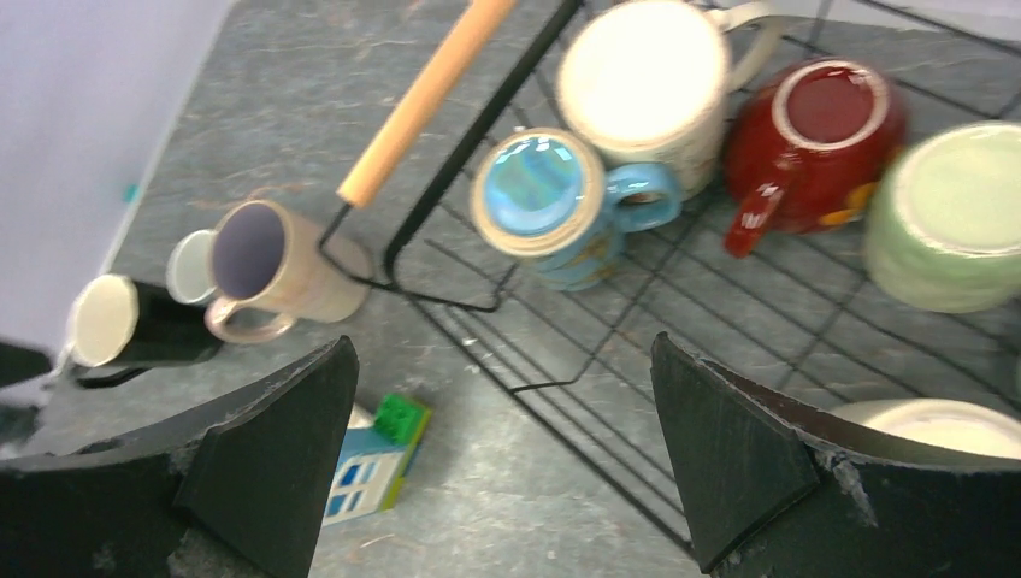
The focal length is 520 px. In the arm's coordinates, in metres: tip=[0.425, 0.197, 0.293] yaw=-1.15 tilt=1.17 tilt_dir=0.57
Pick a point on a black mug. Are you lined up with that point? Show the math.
Black mug: pixel (136, 331)
Going straight down, the gripper lands at: (624, 398)
Gap right in the picture ≈ -0.407 m
Gap up in the picture ≈ 0.058 m
Picture right, in the arm's axes = (cos(yaw), sin(yaw)) = (cos(-1.15), sin(-1.15)) = (0.408, -0.913)
Picture up, in the arm's axes = (-sin(yaw), cos(yaw)) = (0.913, 0.408)
Move = gap right · picture right + gap up · picture up = -0.407 · (0.408, -0.913) + 0.058 · (0.913, 0.408) = (-0.113, 0.395) m
Target = tip + move = (0.425, 0.197) + (-0.113, 0.395) = (0.312, 0.592) m
Distance to move = √((-0.113)² + 0.395²) = 0.411 m
Lined up (within 0.02 m)? 0.411 ≥ 0.02, so no
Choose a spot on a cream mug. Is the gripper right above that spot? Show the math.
Cream mug: pixel (647, 78)
Going straight down, the gripper lands at: (624, 398)
Gap right in the picture ≈ 0.041 m
Gap up in the picture ≈ 0.178 m
Picture right, in the arm's axes = (cos(yaw), sin(yaw)) = (cos(-1.15), sin(-1.15)) = (0.408, -0.913)
Picture up, in the arm's axes = (-sin(yaw), cos(yaw)) = (0.913, 0.408)
Move = gap right · picture right + gap up · picture up = 0.041 · (0.408, -0.913) + 0.178 · (0.913, 0.408) = (0.179, 0.035) m
Target = tip + move = (0.425, 0.197) + (0.179, 0.035) = (0.604, 0.232) m
Distance to move = √(0.179² + 0.035²) = 0.182 m
Lined up (within 0.02 m)? 0.182 ≥ 0.02, so no
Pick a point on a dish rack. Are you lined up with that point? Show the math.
Dish rack: pixel (782, 312)
Going straight down, the gripper lands at: (624, 398)
Gap right in the picture ≈ 0.117 m
Gap up in the picture ≈ 0.058 m
Picture right, in the arm's axes = (cos(yaw), sin(yaw)) = (cos(-1.15), sin(-1.15)) = (0.408, -0.913)
Picture up, in the arm's axes = (-sin(yaw), cos(yaw)) = (0.913, 0.408)
Move = gap right · picture right + gap up · picture up = 0.117 · (0.408, -0.913) + 0.058 · (0.913, 0.408) = (0.101, -0.083) m
Target = tip + move = (0.425, 0.197) + (0.101, -0.083) = (0.526, 0.114) m
Distance to move = √(0.101² + (-0.083)²) = 0.131 m
Lined up (within 0.02 m)? 0.131 ≥ 0.02, so no
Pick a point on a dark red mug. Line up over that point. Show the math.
Dark red mug: pixel (820, 125)
Going straight down, the gripper lands at: (624, 398)
Gap right in the picture ≈ 0.135 m
Gap up in the picture ≈ 0.147 m
Picture right, in the arm's axes = (cos(yaw), sin(yaw)) = (cos(-1.15), sin(-1.15)) = (0.408, -0.913)
Picture up, in the arm's axes = (-sin(yaw), cos(yaw)) = (0.913, 0.408)
Move = gap right · picture right + gap up · picture up = 0.135 · (0.408, -0.913) + 0.147 · (0.913, 0.408) = (0.189, -0.063) m
Target = tip + move = (0.425, 0.197) + (0.189, -0.063) = (0.614, 0.134) m
Distance to move = √(0.189² + (-0.063)²) = 0.199 m
Already lined up (within 0.02 m)? 0.199 ≥ 0.02, so no
